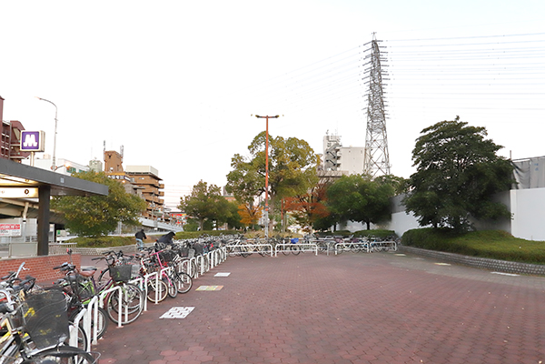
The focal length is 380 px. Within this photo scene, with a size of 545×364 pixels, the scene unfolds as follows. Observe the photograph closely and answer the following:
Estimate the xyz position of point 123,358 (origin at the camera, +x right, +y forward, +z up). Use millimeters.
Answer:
(-1948, 4973, -2317)

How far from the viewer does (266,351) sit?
5.34 meters

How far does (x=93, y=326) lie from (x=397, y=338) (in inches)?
182

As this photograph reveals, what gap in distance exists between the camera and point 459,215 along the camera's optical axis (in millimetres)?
17812

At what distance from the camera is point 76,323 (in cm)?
439

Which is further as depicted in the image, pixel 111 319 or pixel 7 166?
pixel 7 166

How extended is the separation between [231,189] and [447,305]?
22912mm

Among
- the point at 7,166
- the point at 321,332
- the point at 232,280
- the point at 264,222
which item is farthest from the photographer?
the point at 264,222

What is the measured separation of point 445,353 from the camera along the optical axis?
5395 mm

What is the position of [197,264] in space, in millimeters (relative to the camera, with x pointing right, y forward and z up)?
(-2509, 12695, -2753)

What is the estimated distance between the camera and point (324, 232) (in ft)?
157

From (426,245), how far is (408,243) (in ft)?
11.9

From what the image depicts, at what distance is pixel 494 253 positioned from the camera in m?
15.8

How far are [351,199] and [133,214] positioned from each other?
1811 centimetres

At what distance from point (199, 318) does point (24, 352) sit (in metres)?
4.03

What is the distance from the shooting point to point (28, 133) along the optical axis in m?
15.1

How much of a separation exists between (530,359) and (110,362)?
561cm

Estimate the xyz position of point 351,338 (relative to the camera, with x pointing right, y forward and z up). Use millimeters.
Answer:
(1239, 5977, -2470)

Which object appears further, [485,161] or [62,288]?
[485,161]

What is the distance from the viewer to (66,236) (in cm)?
3653

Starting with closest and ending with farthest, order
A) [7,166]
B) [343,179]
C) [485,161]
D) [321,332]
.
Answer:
[321,332] → [7,166] → [485,161] → [343,179]

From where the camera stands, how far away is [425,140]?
65.8ft
